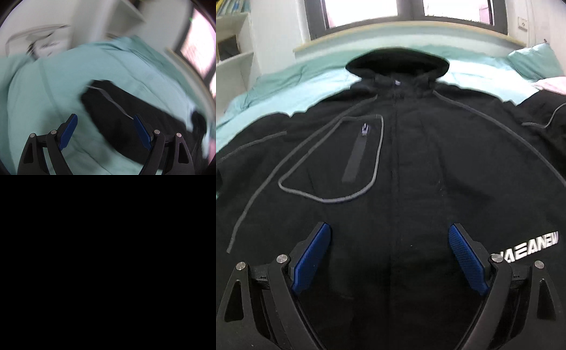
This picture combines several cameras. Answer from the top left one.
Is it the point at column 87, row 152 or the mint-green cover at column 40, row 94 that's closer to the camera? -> the point at column 87, row 152
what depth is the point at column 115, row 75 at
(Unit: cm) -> 26.0 cm
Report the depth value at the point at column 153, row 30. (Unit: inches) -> 20.4 in
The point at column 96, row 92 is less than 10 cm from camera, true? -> no
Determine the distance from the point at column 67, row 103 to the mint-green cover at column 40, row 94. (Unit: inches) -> 2.8 in
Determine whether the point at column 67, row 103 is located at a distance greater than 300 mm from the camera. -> no
